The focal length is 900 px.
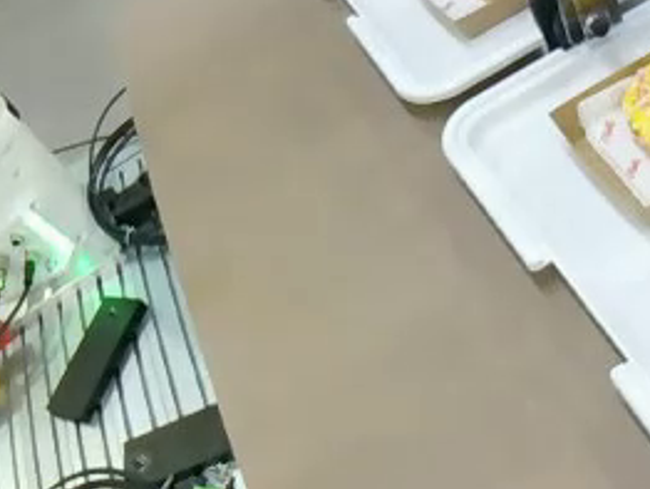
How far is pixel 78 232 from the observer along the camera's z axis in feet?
3.555

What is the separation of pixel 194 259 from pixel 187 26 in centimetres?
39.5

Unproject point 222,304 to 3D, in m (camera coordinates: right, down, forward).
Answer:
(-0.083, 0.047, 0.722)

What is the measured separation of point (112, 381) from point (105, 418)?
0.047 meters

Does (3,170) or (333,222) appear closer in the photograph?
(333,222)

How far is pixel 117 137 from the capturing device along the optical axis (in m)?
1.168

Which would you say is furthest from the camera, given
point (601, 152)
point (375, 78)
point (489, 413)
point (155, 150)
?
point (155, 150)

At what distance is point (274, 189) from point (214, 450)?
24.1cm

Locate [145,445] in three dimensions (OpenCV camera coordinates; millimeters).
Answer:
(-177, 192, 846)

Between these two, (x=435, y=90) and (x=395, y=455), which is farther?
(x=435, y=90)

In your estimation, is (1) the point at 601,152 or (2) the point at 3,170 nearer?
(1) the point at 601,152

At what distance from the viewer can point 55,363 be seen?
0.997m

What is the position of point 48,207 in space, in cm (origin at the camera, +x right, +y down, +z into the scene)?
(-33.8, -4.5, 106.3)

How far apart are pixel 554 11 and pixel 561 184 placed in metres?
0.151

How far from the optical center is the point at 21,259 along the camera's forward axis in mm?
1064

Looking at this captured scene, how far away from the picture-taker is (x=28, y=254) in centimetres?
106.6

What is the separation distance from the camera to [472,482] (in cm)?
52.6

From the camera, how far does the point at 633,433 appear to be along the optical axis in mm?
496

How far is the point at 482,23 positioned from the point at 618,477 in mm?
439

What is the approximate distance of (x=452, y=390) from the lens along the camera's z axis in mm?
572

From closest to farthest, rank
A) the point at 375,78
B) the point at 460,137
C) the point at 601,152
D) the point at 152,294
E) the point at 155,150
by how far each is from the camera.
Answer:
the point at 601,152 < the point at 460,137 < the point at 375,78 < the point at 155,150 < the point at 152,294

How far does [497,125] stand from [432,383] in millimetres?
220

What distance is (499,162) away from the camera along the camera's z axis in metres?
0.663
